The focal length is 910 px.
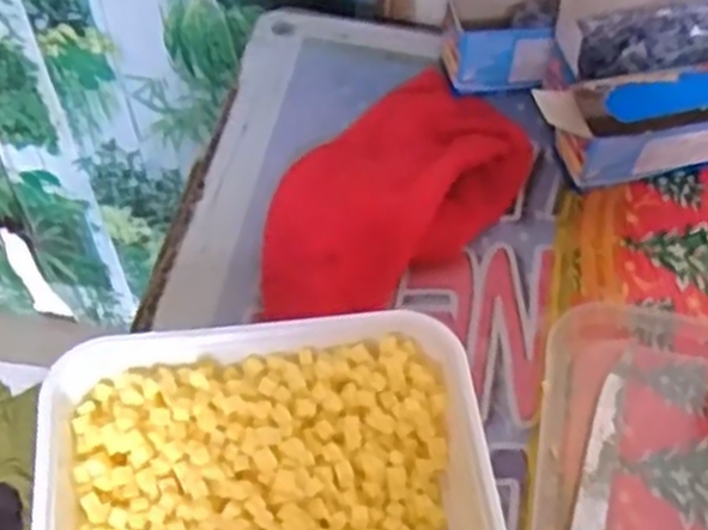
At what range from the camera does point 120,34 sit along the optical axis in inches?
37.55

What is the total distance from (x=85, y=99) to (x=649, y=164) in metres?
0.647

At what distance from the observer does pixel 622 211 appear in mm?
653

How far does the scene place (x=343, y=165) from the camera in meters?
0.644

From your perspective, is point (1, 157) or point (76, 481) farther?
point (1, 157)

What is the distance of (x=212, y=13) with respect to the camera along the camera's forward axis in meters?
0.905

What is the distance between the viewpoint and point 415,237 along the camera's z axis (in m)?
0.603

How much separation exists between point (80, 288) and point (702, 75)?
98.8cm

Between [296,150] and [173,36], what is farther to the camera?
[173,36]

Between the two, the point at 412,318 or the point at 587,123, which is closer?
the point at 412,318

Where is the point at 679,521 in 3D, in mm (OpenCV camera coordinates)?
(189, 149, 521)

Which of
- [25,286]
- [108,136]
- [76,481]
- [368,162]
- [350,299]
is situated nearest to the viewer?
[76,481]

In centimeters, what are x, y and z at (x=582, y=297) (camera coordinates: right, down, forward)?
(15.4, 2.2, 60.9)

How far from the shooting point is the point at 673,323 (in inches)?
23.32

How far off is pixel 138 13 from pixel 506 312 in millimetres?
531

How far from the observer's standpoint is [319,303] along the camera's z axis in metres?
0.572

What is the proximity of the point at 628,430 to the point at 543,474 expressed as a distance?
0.065 meters

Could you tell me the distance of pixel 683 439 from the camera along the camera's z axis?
550 mm

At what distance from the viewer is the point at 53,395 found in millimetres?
494

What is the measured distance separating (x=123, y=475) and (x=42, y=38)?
0.626m

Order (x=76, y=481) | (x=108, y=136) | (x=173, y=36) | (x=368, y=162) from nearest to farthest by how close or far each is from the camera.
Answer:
1. (x=76, y=481)
2. (x=368, y=162)
3. (x=173, y=36)
4. (x=108, y=136)

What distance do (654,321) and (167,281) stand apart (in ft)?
1.058

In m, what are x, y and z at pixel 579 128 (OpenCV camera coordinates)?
(0.151, -0.091, 0.610)
